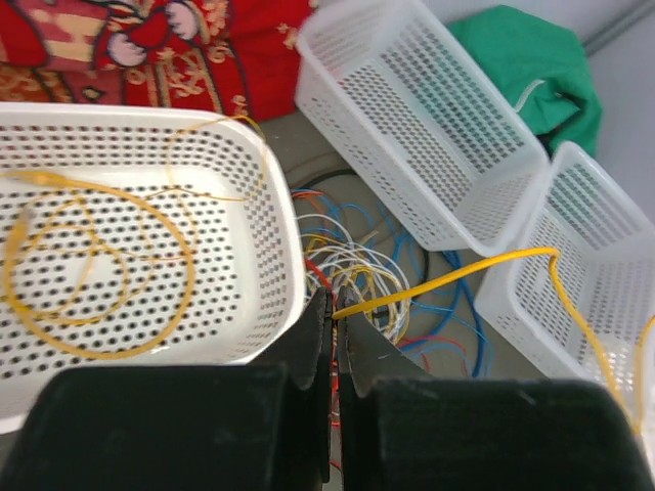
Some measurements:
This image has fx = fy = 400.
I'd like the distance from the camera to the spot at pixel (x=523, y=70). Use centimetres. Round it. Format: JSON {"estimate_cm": 62}
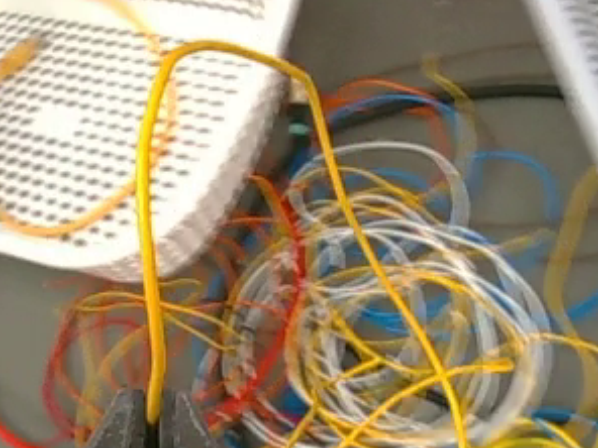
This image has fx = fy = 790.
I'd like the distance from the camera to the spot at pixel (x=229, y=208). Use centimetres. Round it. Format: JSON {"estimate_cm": 45}
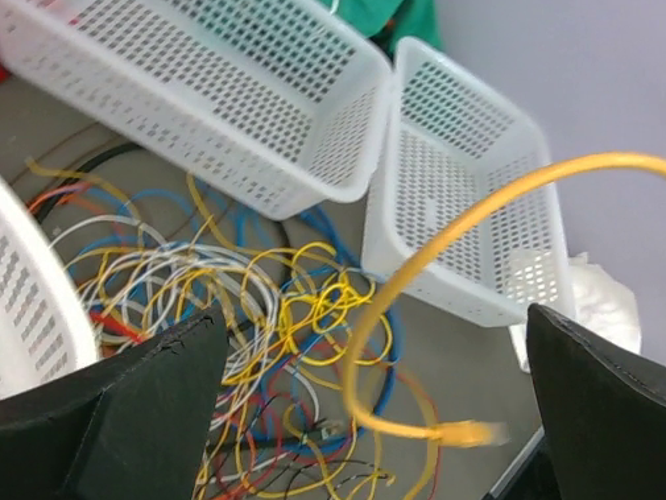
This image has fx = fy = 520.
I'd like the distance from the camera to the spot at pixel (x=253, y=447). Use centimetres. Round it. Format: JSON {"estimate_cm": 41}
